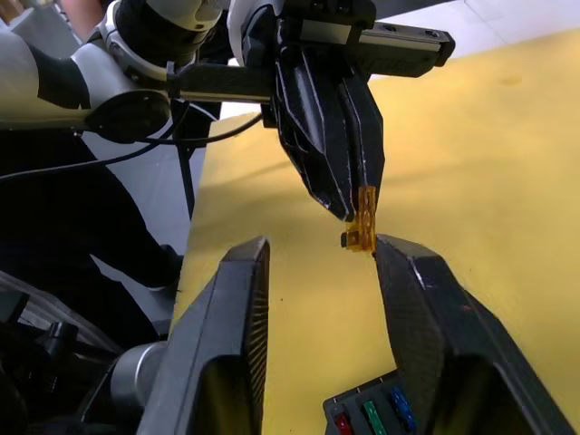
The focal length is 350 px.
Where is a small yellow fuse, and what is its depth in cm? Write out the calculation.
Position in the image: (365, 221)
Opposite edges: (357, 250), (363, 186)
Size in the image = sqrt((363 - 357)**2 + (250 - 186)**2) = 64 px
True size ~ 1.8 cm
Distance = focal length * true size / size in the image = 350 * 1.8 / 64 = 9.8 cm
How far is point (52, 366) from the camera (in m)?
0.449
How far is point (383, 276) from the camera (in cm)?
9.3
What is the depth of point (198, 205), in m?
0.360
